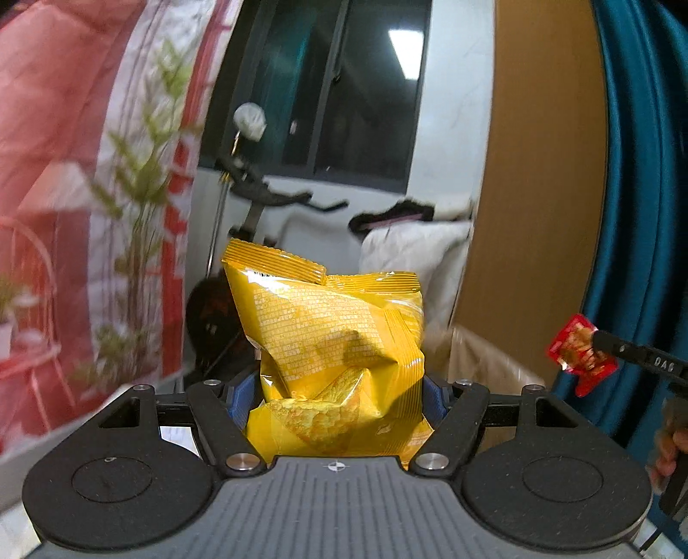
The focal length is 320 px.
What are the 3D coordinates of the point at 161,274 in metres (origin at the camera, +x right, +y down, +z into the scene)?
(-0.599, -0.025, 0.969)

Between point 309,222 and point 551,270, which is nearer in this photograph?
point 551,270

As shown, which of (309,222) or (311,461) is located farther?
(309,222)

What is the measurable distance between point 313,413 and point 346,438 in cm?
1.5

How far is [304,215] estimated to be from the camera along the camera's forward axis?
1483mm

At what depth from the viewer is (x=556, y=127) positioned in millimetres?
611

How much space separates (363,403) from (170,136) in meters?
1.06

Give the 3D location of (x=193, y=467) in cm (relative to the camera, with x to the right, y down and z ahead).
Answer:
(-3.0, 3.8, 5.3)

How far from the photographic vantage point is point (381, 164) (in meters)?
1.53

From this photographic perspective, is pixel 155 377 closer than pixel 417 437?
No

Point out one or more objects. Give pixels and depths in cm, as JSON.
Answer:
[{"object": "brown cardboard box", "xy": [486, 365], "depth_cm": 40.0}, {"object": "white quilted cover", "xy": [413, 253], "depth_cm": 88.6}, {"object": "puffy yellow snack bag", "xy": [330, 344], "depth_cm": 11.2}]

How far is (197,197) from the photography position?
1442mm

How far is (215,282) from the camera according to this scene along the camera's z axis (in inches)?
52.22

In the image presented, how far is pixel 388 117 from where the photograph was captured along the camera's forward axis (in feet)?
4.87

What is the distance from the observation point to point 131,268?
841 mm

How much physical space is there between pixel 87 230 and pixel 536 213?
1.16 m

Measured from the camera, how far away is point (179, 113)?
2.809ft

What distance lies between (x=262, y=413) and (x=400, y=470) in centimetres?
5.9
